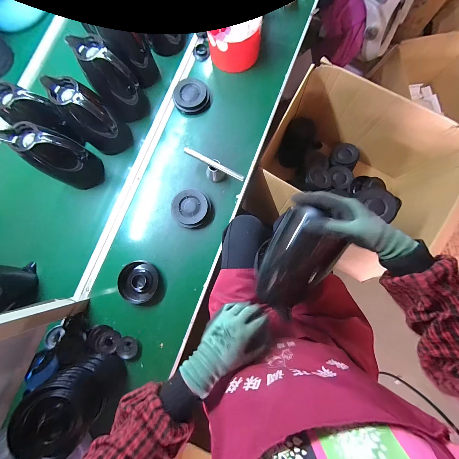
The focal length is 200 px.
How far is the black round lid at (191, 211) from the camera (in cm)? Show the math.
Edges: (170, 208), (211, 208)
Physical span ≈ 12.6 cm
Span in the image = 211 − 170 = 41 px
Distance = focal length × physical span ÷ span in the image = 200 × 12.6 ÷ 41 = 61.5 cm
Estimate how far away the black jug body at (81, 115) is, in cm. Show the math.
Edges: (43, 75), (121, 153)
Physical span ≈ 31.5 cm
Span in the image = √((121 − 43)² + (153 − 75)²) = 110 px
Distance = focal length × physical span ÷ span in the image = 200 × 31.5 ÷ 110 = 57.3 cm
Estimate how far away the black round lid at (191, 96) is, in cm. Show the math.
Edges: (172, 97), (210, 97)
Physical span ≈ 12.7 cm
Span in the image = 210 − 172 = 38 px
Distance = focal length × physical span ÷ span in the image = 200 × 12.7 ÷ 38 = 66.8 cm
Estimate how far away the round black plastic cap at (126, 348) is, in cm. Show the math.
Edges: (127, 335), (127, 361)
Physical span ≈ 7.2 cm
Span in the image = 361 − 335 = 26 px
Distance = focal length × physical span ÷ span in the image = 200 × 7.2 ÷ 26 = 55.4 cm
